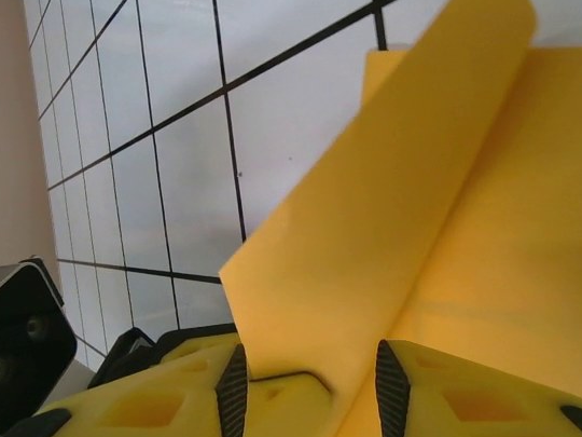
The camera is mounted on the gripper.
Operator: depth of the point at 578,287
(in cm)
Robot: 10.2 cm
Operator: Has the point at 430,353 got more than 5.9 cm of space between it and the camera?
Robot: yes
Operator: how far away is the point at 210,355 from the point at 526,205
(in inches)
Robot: 3.4 in
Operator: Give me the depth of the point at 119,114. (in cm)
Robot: 34.5 cm
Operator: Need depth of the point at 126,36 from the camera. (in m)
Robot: 0.312 m
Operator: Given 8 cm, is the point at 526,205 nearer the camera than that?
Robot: no
